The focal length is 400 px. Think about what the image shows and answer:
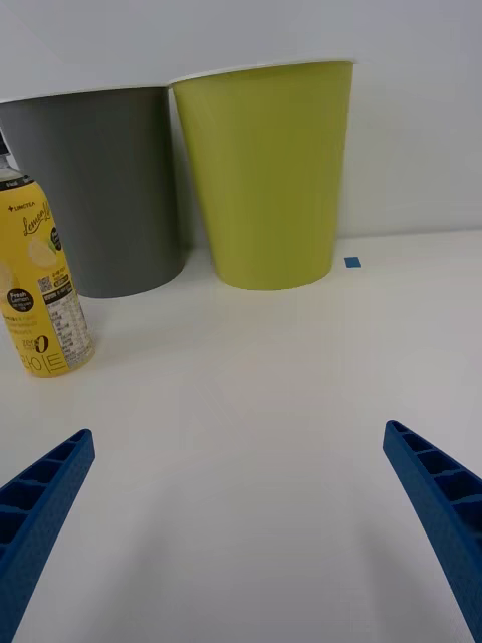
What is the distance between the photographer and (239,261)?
46.5cm

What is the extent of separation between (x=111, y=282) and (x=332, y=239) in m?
0.277

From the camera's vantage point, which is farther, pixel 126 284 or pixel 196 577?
pixel 126 284

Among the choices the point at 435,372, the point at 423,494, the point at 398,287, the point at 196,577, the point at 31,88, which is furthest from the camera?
the point at 31,88

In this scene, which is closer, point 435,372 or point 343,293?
point 435,372

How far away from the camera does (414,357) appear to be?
33.3cm

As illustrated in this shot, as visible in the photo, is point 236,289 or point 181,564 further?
point 236,289

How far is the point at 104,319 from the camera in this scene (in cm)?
45.2

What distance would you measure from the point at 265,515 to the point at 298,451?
0.051m

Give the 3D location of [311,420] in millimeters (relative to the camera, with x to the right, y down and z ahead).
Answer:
(51, 70, 280)

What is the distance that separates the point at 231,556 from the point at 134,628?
5.3cm

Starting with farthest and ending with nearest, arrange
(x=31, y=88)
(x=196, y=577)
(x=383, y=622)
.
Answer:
(x=31, y=88)
(x=196, y=577)
(x=383, y=622)

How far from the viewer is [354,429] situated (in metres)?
0.269

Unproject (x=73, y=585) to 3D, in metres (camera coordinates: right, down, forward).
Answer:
(-0.083, 0.132, 0.196)

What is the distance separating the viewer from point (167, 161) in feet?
1.550

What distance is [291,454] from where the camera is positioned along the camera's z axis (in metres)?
0.255

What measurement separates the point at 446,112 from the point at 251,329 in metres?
0.402

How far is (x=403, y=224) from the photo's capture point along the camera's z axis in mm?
603

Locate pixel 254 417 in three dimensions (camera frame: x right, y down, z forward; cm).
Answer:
(1.1, 7.0, 28.9)

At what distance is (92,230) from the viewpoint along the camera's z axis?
17.71 inches

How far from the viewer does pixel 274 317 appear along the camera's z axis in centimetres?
41.6

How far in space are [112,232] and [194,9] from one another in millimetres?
287

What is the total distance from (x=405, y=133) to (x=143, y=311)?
42.3 cm
